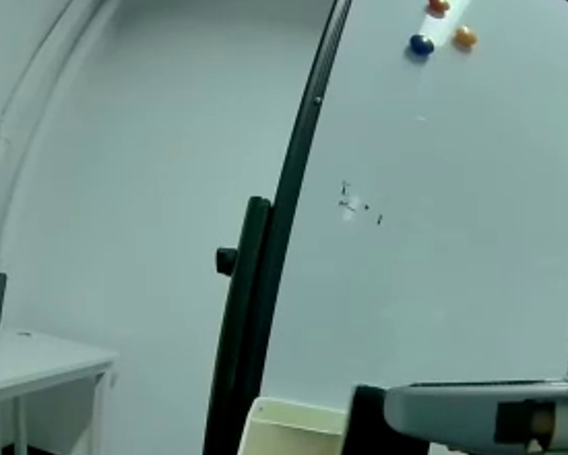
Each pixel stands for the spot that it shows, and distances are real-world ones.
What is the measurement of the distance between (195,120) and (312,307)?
1.520 m

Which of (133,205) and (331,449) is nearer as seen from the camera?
(331,449)

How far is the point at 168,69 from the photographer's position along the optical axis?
1665 mm

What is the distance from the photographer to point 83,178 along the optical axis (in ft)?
4.956

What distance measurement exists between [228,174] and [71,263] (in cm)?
85.3

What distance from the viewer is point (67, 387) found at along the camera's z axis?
4.166ft

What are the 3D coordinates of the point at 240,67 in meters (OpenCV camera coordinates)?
(-0.235, -0.835, 1.663)

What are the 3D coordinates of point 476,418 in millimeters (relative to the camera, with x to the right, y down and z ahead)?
(86, 82, 104)

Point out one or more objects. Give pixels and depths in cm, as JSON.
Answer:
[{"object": "box", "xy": [281, 443], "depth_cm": 18.6}]

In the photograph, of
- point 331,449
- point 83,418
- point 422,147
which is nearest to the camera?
point 331,449

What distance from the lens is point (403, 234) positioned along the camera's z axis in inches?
10.86

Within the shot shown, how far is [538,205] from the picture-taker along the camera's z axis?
11.27 inches

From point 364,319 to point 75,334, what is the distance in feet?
5.161

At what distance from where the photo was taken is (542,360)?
237 millimetres

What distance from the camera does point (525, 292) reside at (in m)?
0.258

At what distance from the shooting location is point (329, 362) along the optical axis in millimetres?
244

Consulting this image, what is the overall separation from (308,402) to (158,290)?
130.2 cm

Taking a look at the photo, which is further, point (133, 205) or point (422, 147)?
point (133, 205)
